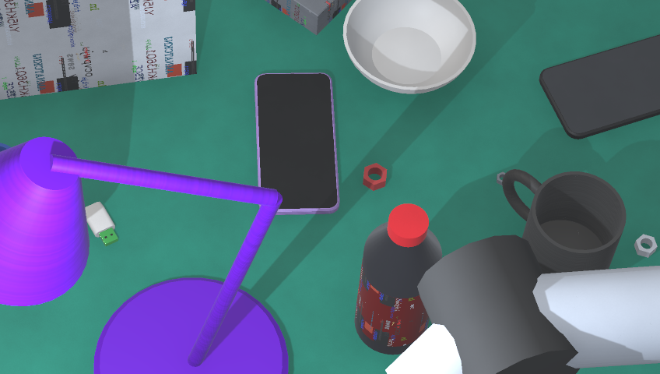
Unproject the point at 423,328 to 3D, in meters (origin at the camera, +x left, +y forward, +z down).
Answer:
(-0.075, 1.464, 0.113)

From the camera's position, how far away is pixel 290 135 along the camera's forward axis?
1.572 m

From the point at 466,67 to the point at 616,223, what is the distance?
22.4cm

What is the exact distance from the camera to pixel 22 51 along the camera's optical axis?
153.1 cm

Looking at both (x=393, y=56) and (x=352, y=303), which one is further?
(x=393, y=56)

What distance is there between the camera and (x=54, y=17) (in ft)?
4.923

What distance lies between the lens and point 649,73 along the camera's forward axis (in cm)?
162.5

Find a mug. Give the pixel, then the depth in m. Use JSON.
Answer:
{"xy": [569, 220], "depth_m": 1.546}

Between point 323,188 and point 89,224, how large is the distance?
0.653 ft

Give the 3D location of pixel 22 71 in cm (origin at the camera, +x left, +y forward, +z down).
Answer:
(26.2, 155.6, -9.8)

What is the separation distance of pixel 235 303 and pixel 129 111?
217 mm

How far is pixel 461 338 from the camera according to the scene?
3.609ft

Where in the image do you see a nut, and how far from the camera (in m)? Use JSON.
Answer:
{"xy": [377, 171], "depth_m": 1.562}

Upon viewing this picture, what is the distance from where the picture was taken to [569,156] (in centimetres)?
158.6

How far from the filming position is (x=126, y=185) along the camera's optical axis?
5.078 feet

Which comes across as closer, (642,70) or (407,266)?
(407,266)

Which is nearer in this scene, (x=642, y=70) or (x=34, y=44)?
(x=34, y=44)

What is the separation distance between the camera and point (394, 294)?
54.77 inches

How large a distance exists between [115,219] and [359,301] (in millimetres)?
229
